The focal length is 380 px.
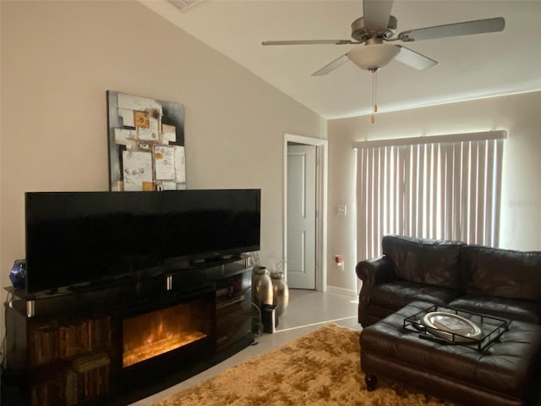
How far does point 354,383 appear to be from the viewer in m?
2.84

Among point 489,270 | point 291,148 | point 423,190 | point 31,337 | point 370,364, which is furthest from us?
point 291,148

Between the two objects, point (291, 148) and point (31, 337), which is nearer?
point (31, 337)

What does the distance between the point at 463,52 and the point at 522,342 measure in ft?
7.75

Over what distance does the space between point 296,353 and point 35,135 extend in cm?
267

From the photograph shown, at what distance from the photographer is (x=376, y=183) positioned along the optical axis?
16.0 feet

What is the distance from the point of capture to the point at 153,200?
2.91 m

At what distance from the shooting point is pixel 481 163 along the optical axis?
4.12 metres

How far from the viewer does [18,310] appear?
2295mm

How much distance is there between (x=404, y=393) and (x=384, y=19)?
2.43 meters

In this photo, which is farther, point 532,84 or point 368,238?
point 368,238

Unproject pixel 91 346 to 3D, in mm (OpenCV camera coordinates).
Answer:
(-1173, 940, 2516)

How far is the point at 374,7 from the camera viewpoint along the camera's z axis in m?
1.92

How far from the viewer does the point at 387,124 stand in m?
4.86

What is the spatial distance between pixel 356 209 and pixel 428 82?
1.85 meters

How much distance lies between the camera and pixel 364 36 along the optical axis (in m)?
2.25

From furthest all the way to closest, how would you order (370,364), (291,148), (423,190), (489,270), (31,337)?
(291,148)
(423,190)
(489,270)
(370,364)
(31,337)

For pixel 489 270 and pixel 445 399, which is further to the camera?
pixel 489 270

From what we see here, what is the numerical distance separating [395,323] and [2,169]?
289cm

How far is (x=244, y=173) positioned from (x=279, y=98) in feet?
3.54

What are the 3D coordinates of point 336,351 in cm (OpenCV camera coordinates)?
(59, 131, 338)

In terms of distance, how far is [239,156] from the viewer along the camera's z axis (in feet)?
13.7

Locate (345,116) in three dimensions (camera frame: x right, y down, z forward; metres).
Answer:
(1.01, -1.17, 5.18)
